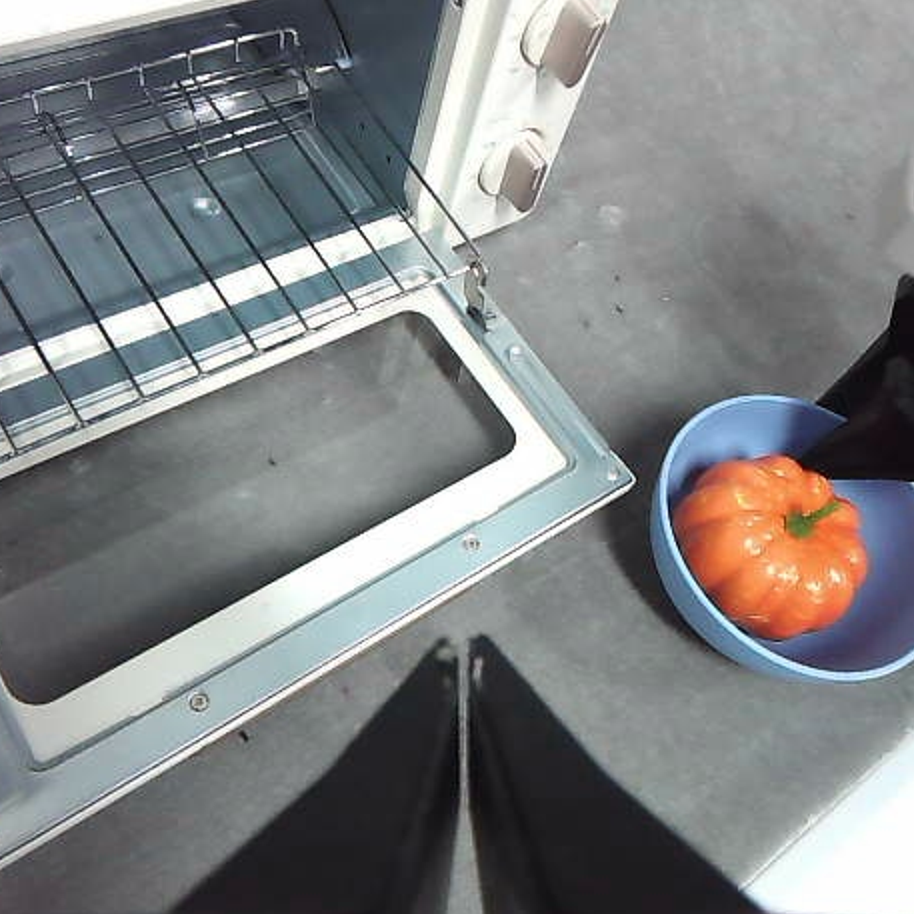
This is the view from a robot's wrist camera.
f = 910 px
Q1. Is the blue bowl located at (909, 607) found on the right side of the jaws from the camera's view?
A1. yes

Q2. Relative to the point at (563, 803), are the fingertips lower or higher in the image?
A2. higher

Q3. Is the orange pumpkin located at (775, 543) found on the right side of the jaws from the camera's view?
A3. yes

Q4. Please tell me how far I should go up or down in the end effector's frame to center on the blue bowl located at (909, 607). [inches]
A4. 5.4 down

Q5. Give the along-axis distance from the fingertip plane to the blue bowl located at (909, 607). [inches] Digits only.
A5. 9.8

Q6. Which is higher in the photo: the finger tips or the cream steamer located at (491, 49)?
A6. the cream steamer located at (491, 49)

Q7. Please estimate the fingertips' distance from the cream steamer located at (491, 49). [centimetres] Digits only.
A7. 30.7

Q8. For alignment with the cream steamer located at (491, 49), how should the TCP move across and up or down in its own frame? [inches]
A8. 0.4 right, 3.6 up

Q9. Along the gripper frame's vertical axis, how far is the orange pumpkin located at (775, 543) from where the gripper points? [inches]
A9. 4.2 down

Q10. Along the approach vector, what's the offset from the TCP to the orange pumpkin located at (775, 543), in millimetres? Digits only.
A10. 252

